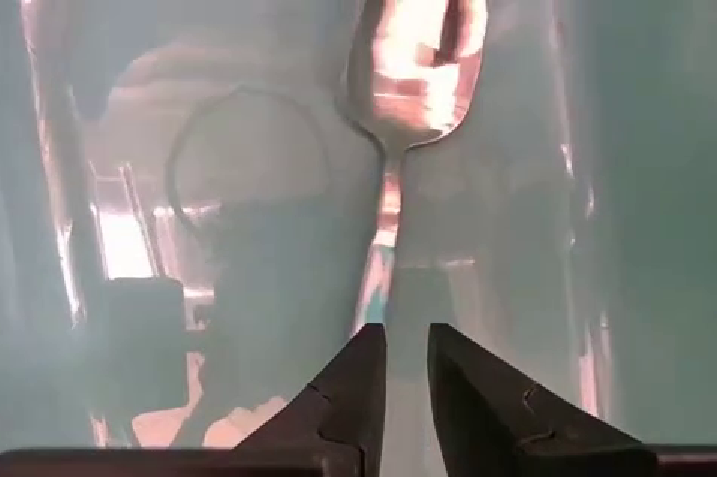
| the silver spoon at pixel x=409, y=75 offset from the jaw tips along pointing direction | 54 millimetres. |
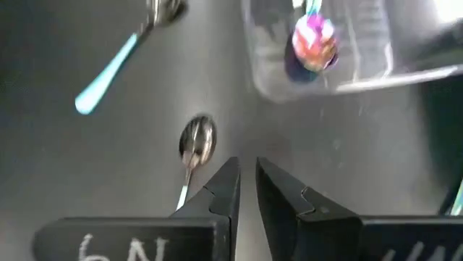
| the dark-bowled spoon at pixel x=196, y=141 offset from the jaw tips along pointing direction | 125 millimetres. |
